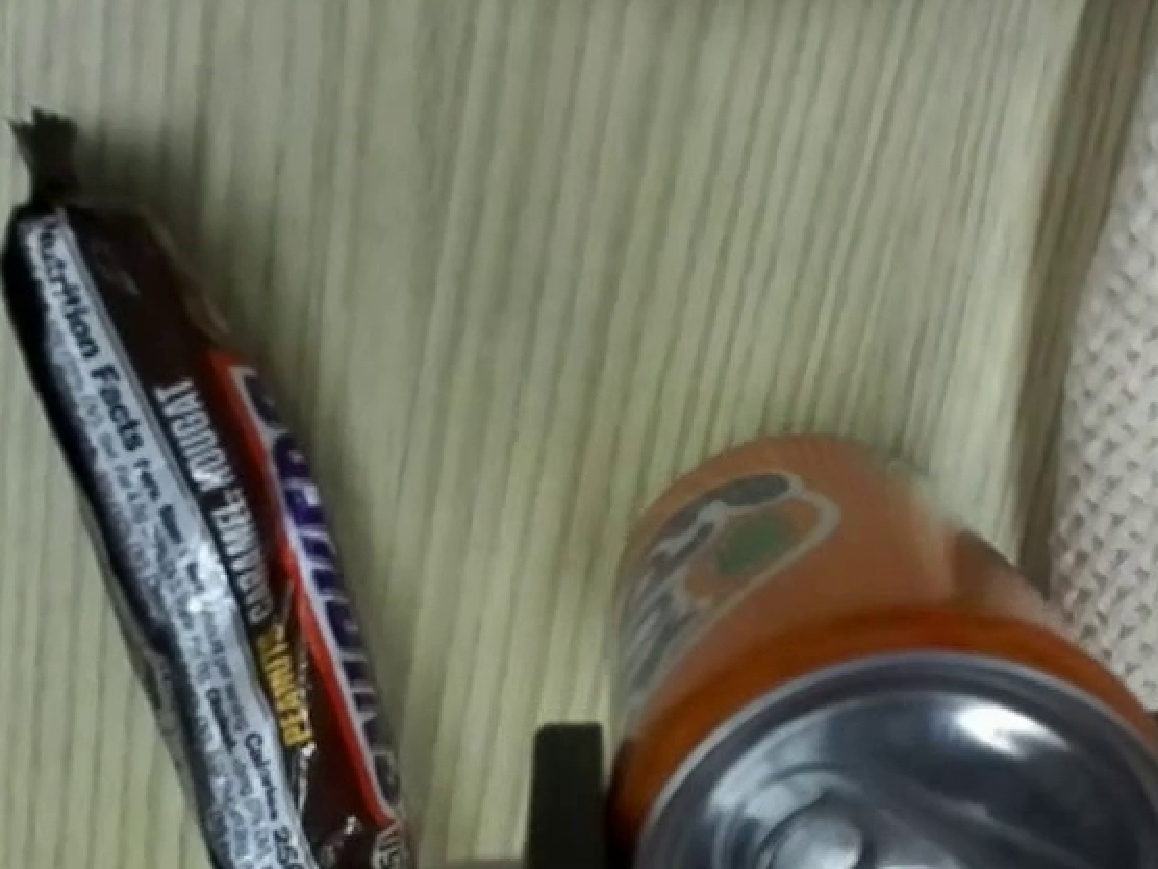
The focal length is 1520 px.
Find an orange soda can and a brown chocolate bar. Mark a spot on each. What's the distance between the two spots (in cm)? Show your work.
Orange soda can: pixel (904, 822), depth ≈ 14.3 cm
Brown chocolate bar: pixel (203, 505), depth ≈ 22.1 cm
Difference in the image plane ≈ 9.3 cm
Depth difference = 22.1 - 14.3 = 7.8 cm
Distance = √(difference in the image plane² + depth difference²) = √(9.3² + 7.8²) = 12.1 cm
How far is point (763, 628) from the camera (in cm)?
15.1
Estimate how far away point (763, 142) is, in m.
0.227
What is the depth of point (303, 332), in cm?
23.6
